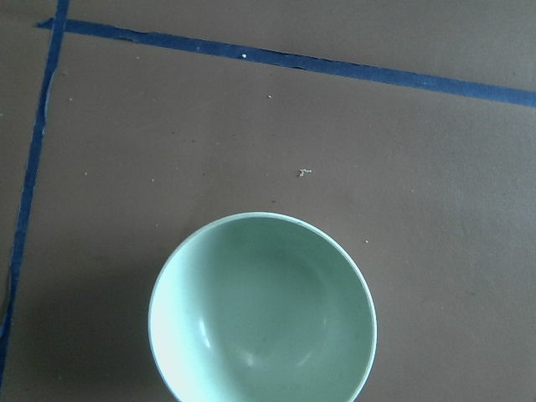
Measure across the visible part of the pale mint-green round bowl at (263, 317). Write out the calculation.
Real size ≈ 13.2 cm
Opposite edges: (150, 307), (373, 307)
Apparent size = 373 − 150 = 223 px
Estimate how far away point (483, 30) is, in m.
0.26
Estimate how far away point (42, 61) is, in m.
0.30
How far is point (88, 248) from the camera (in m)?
0.30
